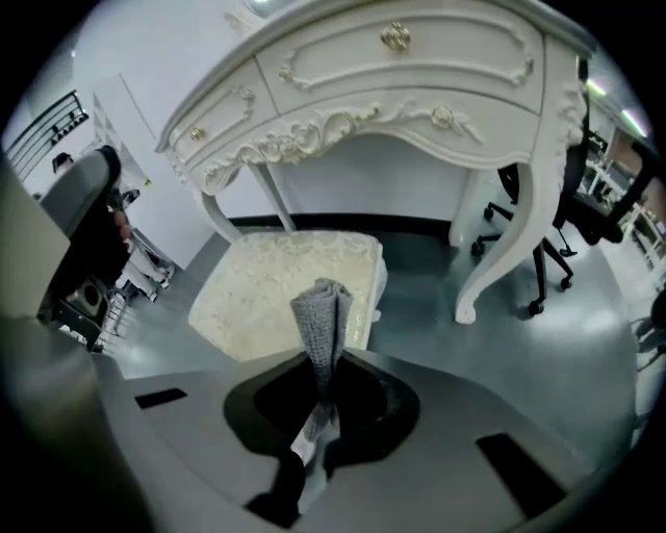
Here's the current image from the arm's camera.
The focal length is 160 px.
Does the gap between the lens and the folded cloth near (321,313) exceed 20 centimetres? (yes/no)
No.
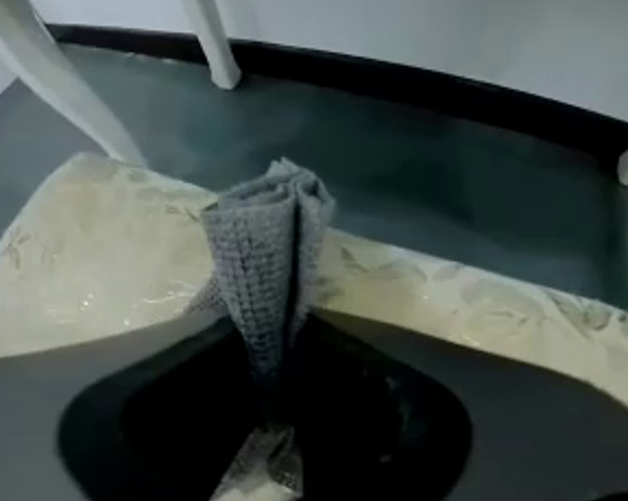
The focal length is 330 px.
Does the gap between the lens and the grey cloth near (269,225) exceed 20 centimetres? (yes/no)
No.
